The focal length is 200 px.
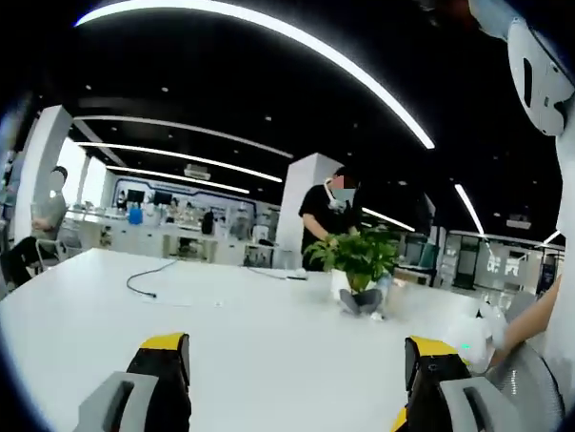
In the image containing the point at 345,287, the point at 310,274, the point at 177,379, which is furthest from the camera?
the point at 310,274

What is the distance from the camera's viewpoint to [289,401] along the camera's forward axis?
0.661 feet

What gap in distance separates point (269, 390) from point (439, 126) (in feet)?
9.700

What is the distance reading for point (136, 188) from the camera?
4.266 metres

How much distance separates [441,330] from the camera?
0.454 m

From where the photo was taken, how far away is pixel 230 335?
380mm

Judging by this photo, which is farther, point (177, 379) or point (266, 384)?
point (266, 384)

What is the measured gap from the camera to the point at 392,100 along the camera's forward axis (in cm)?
152.0

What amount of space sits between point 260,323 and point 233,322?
7.2 centimetres

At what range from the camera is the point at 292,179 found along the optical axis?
4.001 metres

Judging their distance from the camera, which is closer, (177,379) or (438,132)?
(177,379)

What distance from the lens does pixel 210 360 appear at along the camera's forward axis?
27.4 centimetres

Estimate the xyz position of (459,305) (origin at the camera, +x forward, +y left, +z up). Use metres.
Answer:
(0.737, -0.964, -0.475)

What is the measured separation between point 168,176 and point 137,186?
94.9 centimetres

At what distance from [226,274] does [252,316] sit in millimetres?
460

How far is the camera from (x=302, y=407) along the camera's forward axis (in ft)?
0.623

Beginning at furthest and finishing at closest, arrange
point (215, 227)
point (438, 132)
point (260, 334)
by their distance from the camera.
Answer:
point (215, 227), point (438, 132), point (260, 334)

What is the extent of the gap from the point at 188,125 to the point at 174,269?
3152 millimetres

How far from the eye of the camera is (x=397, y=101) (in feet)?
5.000

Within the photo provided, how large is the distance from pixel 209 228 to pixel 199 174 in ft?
7.081

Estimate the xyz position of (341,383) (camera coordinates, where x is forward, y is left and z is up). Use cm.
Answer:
(25.1, -9.0, -28.8)

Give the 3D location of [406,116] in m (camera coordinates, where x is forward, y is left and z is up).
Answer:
(1.662, -1.215, 1.084)

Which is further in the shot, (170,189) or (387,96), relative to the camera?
(170,189)
